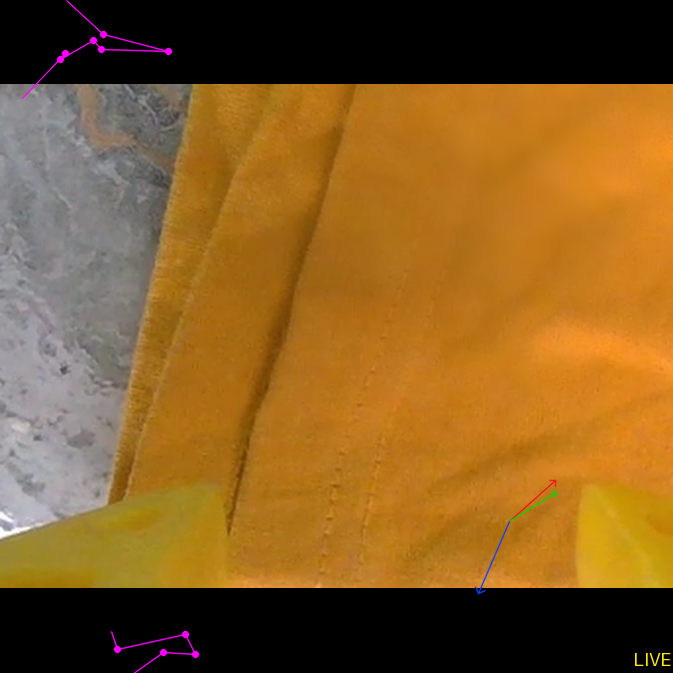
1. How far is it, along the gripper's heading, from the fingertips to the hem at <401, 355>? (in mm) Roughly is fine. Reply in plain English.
Something like 31 millimetres.
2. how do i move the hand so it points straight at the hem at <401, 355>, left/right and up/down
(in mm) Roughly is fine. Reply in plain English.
About 0 millimetres to the right and 4 millimetres up.
